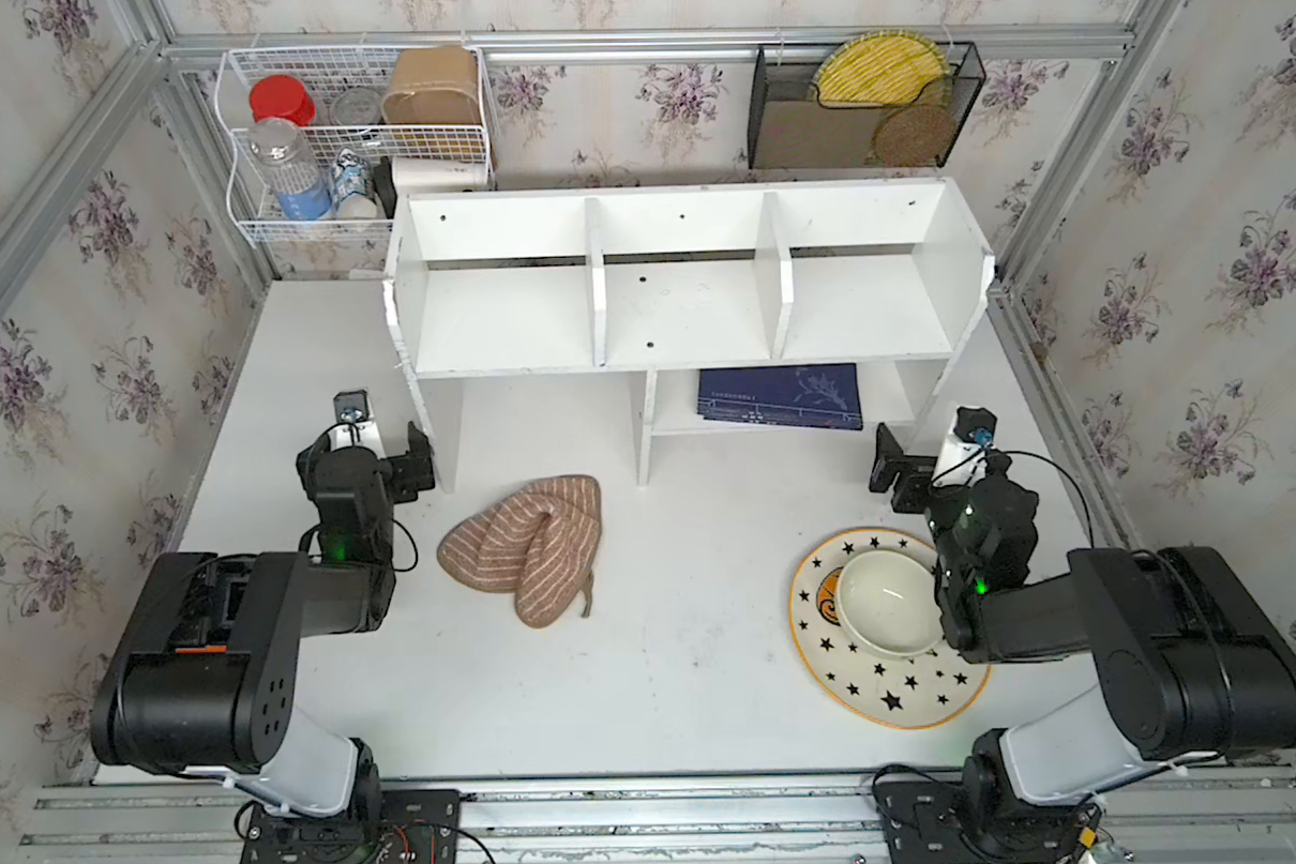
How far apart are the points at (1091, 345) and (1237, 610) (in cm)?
69.7
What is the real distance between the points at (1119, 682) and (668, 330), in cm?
49.1
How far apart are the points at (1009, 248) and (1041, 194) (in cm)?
11.1
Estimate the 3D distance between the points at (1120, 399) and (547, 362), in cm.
79.4
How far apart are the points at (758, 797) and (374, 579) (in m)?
0.437
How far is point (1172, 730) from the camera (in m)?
0.446
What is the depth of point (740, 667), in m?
0.849
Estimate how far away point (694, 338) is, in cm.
82.6
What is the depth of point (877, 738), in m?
0.808
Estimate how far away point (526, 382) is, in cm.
110.0
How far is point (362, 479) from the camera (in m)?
0.716
